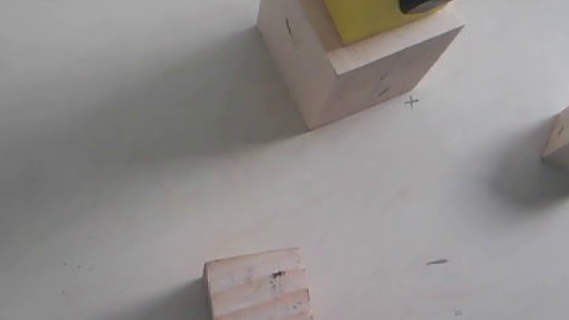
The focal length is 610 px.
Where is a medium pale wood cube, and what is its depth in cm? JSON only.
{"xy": [259, 295], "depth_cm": 30.4}
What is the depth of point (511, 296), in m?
0.374
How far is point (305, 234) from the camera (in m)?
0.366
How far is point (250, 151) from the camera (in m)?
0.374
